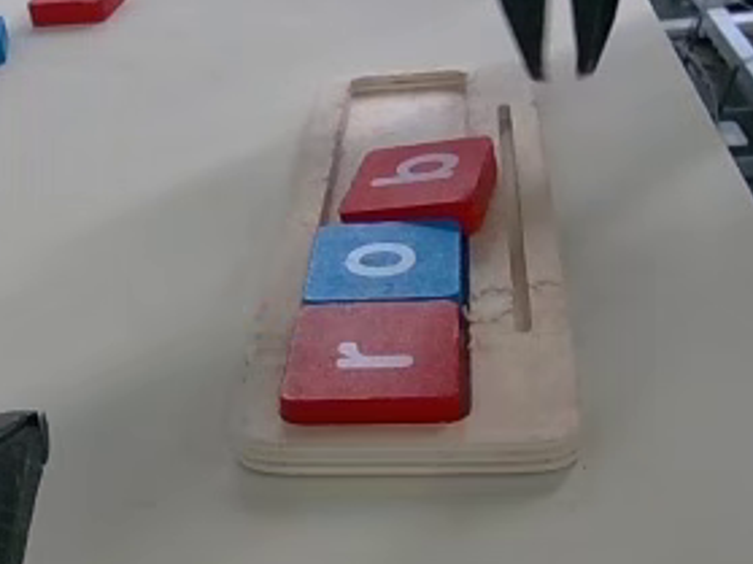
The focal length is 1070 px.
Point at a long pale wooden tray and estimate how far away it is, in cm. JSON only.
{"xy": [524, 425], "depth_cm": 17.8}
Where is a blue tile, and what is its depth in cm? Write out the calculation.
Position in the image: (387, 260)
Edge pixels: (311, 264), (464, 261)
Size in pixels = √((464 − 311)² + (264 − 261)²) = 153 px
Real size ≈ 3.1 cm
Depth = focal length × real size / size in pixels = 1070 × 3.1 / 153 = 21.7 cm
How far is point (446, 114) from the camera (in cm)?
28.1
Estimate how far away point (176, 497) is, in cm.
18.4
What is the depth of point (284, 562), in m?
0.169
